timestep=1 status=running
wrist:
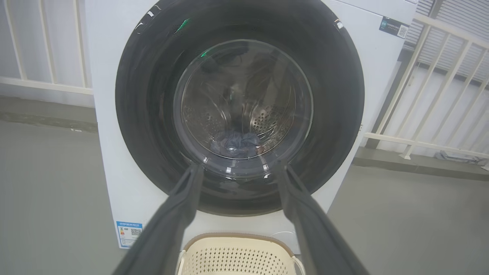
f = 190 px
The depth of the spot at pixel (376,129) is 155.7 cm.
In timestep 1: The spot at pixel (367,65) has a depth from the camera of 36.9 cm.
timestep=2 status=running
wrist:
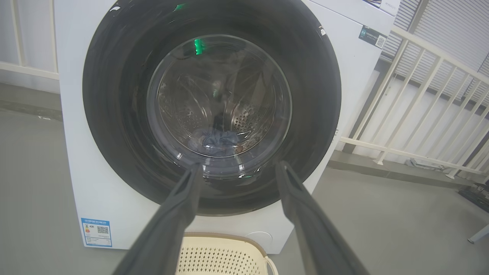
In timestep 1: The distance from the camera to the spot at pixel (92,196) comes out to 69.2 cm.
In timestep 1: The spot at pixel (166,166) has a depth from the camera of 38.9 cm.
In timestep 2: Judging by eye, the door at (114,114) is 32.1 cm from the camera.
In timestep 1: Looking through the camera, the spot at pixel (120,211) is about 46.5 cm away.
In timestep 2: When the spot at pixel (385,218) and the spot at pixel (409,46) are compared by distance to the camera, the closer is the spot at pixel (385,218).
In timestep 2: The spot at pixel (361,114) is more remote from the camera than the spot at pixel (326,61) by 122.6 cm.
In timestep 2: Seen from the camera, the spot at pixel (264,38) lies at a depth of 31.5 cm.
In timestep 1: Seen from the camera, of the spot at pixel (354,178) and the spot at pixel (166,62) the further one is the spot at pixel (354,178).
